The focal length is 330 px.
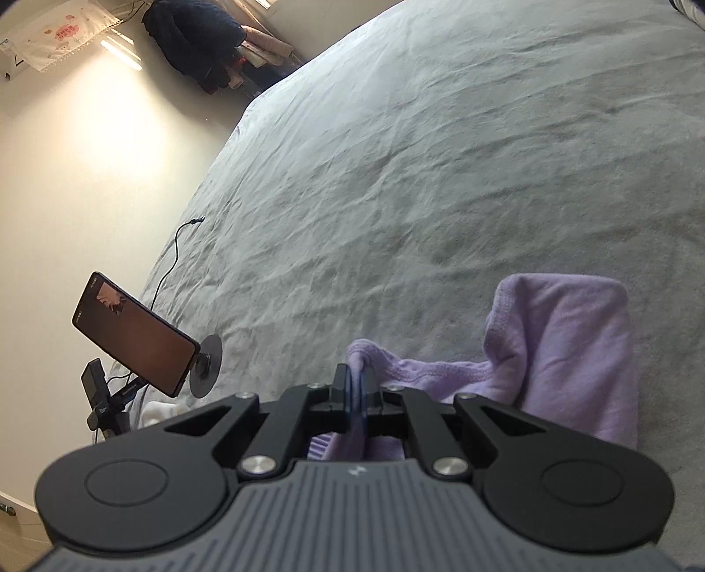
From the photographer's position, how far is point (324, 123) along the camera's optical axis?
534mm

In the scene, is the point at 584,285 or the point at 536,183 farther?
the point at 536,183

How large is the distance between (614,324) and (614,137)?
0.163 meters

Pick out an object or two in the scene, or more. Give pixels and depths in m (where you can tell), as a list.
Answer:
- white hanging cloth (66,32)
- phone (136,334): 0.308 m

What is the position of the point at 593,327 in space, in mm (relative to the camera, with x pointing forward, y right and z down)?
(94, 85, 12)

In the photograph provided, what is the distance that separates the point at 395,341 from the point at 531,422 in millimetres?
142

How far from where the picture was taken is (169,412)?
33.5cm

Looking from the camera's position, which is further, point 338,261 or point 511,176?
point 338,261

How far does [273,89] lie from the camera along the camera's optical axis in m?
1.320

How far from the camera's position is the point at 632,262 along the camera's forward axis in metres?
0.124

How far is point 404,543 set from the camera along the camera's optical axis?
0.129 feet

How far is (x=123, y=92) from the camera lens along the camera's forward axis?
4.773ft

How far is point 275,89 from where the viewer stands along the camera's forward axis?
51.14 inches

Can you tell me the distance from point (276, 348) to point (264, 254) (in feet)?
0.519

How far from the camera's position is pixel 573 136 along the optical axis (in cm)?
18.2

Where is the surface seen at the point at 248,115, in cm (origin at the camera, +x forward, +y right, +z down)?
(134.4, -50.7, -84.5)

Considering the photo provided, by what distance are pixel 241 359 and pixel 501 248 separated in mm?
265

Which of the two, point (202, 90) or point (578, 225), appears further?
point (202, 90)
